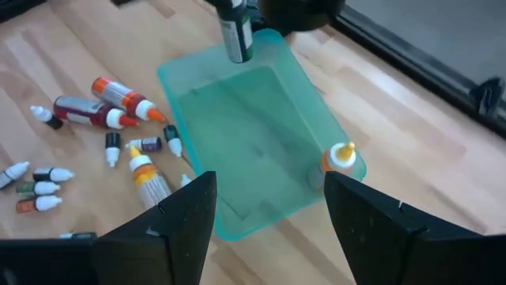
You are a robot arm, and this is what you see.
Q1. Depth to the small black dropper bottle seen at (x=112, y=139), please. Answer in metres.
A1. 0.360

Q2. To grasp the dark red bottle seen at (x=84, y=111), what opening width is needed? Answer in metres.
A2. 0.032

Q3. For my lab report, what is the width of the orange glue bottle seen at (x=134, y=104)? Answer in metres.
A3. 0.031

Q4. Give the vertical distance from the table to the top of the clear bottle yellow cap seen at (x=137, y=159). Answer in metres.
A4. 0.030

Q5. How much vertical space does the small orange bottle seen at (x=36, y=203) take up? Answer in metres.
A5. 0.019

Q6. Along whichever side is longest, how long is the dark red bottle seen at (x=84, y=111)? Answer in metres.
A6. 0.118

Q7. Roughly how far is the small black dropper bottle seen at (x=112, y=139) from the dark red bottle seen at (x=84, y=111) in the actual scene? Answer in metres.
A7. 0.056

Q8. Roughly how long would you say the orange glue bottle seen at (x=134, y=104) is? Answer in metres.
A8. 0.121

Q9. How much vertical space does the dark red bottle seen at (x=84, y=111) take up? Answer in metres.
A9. 0.034

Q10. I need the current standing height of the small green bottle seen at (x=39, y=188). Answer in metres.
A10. 0.018

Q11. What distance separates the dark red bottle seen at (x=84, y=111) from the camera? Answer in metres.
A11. 0.358

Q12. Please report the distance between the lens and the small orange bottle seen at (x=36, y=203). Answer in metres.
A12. 0.318

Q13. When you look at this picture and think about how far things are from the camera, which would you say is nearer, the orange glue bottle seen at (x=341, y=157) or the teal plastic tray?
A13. orange glue bottle

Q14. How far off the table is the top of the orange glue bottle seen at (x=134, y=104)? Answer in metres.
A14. 0.034

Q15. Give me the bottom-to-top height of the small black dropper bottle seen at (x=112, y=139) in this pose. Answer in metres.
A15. 0.016

